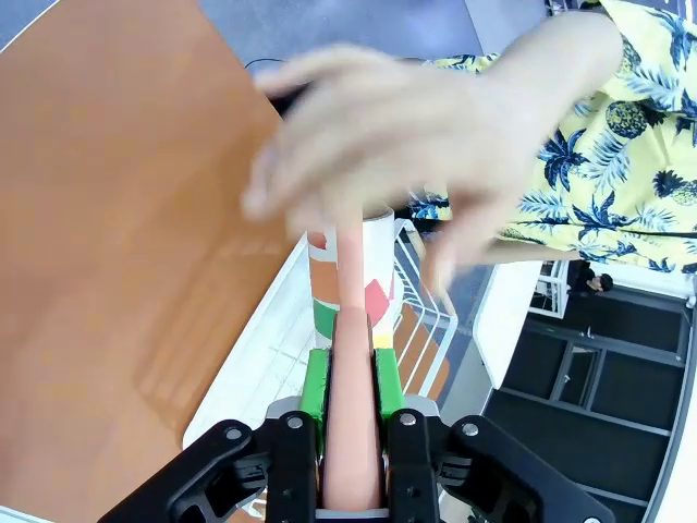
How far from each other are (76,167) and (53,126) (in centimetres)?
4.7

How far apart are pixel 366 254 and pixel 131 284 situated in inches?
12.05

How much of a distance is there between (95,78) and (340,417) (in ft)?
1.233

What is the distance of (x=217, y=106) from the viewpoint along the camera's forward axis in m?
0.410

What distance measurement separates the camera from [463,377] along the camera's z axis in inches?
143.72

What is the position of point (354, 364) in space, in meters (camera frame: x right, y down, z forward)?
(0.002, 0.033, 0.132)

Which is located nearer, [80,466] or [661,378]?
[80,466]

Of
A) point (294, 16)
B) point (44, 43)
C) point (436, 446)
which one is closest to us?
point (436, 446)

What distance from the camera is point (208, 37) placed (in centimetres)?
37.6

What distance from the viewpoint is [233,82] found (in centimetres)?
41.8

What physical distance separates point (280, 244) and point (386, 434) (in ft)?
1.440

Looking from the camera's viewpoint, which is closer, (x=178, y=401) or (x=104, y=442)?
(x=104, y=442)

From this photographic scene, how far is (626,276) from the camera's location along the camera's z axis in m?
4.236

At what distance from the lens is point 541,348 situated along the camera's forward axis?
15.438 ft

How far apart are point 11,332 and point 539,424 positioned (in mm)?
5152

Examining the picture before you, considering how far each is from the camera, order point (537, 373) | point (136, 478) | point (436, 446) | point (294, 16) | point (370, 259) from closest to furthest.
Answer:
point (436, 446)
point (370, 259)
point (136, 478)
point (294, 16)
point (537, 373)

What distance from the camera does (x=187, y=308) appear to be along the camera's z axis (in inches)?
16.96

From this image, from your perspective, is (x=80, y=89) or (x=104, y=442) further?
(x=104, y=442)

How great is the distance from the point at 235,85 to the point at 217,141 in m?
0.072

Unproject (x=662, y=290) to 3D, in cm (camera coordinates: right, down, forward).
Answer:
(405.6, 29.6, 393.9)

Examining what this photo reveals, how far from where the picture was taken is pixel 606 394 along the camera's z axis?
3903 millimetres

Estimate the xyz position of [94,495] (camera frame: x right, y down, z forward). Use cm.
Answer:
(-30.4, 27.2, 34.5)

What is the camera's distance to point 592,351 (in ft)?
13.971
